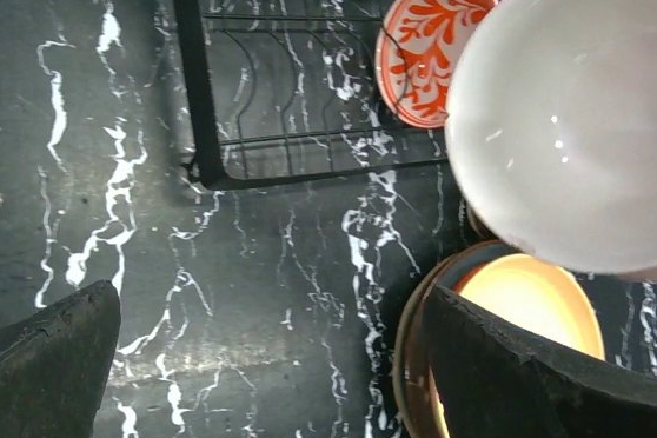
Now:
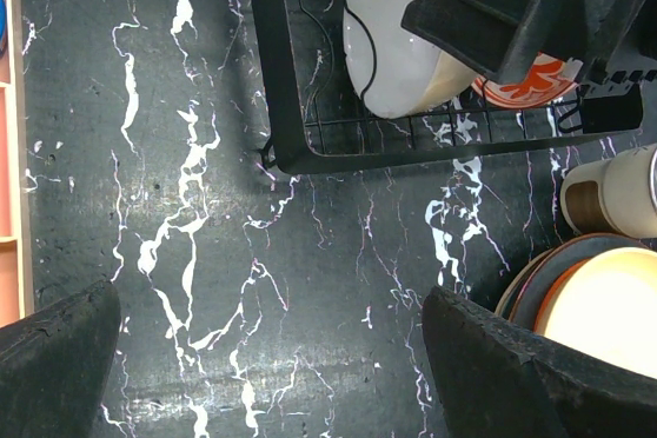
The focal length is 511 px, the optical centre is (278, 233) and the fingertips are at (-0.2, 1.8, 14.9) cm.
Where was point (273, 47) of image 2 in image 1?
[195, 73]
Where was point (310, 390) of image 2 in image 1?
[233, 388]
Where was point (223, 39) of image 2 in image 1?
[149, 57]
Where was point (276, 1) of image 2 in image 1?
[196, 31]
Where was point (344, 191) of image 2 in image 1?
[266, 202]
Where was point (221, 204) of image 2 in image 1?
[148, 217]
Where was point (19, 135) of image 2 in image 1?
out of view
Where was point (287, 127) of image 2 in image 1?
[206, 149]
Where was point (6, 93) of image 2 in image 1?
out of view
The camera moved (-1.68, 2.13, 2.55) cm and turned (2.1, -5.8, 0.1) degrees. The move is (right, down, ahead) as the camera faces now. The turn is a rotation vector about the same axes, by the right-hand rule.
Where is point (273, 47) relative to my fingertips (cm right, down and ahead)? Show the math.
In image 1: (195, 73)
Lens distortion: small
Corrected for the turn = (195, 73) rotated by (-2.1, 5.8, -0.1) degrees = (248, 95)
Shift in y = 95 - 47 = 48 px
Pixels from centre = 95 - 233 = -138 px
Depth = (focal length · move down - pixels from centre · move ahead) / shift = (511 · 2.13 - (-138) · 2.55) / 48 = (1088.43 - (-351.9)) / 48 = 1440.33 / 48 = 30.0 cm
Right of the camera = (x - centre x) · depth / focal length = (273 - 278) · 30.0 / 511 = -0.3 cm
Down from the camera = (y - centre y) · depth / focal length = (47 - 233) · 30.0 / 511 = -10.9 cm
Offset = (right, down, depth) - fingertips = (-0.3, -10.9, 30.0) - (-0.2, 1.8, 14.9) = (-0.1, -12.7, 15.1) cm
Is that point where the fingertips would close? no
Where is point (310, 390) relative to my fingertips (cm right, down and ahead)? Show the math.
In image 1: (233, 388)
Lens distortion: small
Corrected for the turn = (233, 388) rotated by (-2.1, 5.8, -0.1) degrees = (285, 408)
Shift in x = 285 - 310 = -25 px
Pixels from centre = 285 - 278 = 7 px
Depth = (focal length · move right - pixels from centre · move ahead) / shift = (511 · (-1.68) - 7 · 2.55) / (-25) = (-858.48 - 17.85) / (-25) = -876.33 / (-25) = 35.1 cm
Right of the camera = (x - centre x) · depth / focal length = (310 - 278) · 35.1 / 511 = 2.2 cm
Down from the camera = (y - centre y) · depth / focal length = (390 - 233) · 35.1 / 511 = 10.8 cm
Offset = (right, down, depth) - fingertips = (2.2, 10.8, 35.1) - (-0.2, 1.8, 14.9) = (2.4, 9.0, 20.2) cm
Is that point where the fingertips would close? no
